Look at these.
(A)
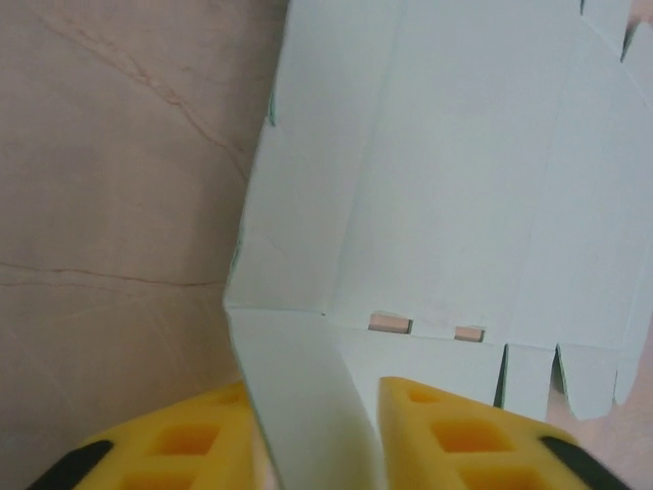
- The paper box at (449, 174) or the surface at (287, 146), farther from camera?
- the paper box at (449, 174)
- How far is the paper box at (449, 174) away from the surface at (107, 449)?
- 118 mm
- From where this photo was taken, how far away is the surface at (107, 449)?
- 61 mm
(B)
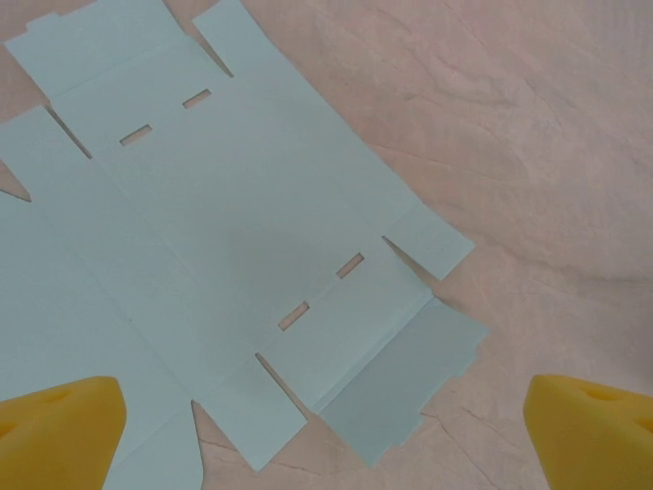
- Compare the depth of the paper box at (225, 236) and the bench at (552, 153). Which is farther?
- the bench
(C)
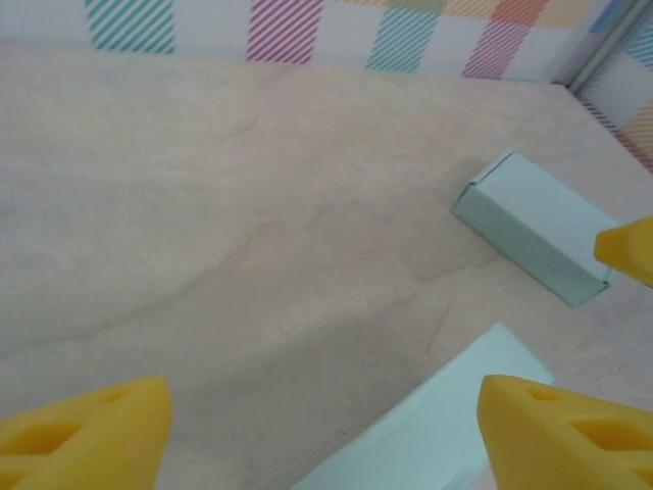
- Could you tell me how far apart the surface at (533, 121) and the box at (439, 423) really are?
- 558 mm
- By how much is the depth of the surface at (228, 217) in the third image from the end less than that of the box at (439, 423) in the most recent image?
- 81 mm
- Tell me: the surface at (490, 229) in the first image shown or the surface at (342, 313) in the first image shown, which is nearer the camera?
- the surface at (342, 313) in the first image shown
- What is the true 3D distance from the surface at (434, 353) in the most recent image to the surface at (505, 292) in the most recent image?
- 109 mm
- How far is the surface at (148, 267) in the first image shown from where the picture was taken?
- 85 mm
